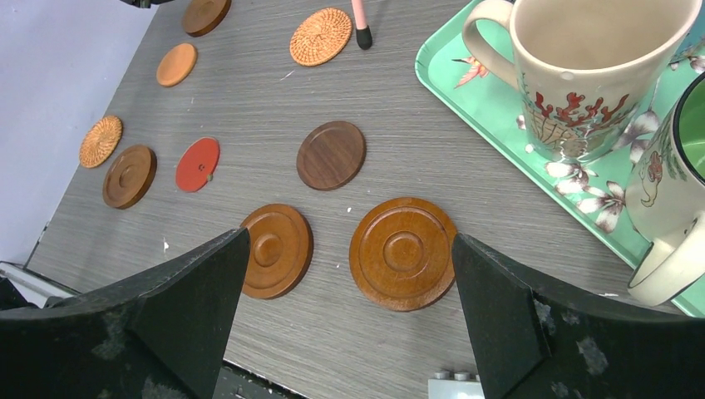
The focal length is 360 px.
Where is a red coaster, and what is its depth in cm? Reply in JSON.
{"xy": [199, 160], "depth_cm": 52.4}
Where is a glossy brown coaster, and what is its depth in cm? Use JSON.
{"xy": [402, 272], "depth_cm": 33.9}
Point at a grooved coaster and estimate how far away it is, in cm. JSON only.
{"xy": [130, 174], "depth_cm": 57.1}
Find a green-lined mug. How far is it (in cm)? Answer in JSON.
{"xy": [664, 199], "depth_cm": 21.8}
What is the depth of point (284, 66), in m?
0.521
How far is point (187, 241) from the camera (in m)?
0.478
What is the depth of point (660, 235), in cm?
24.7
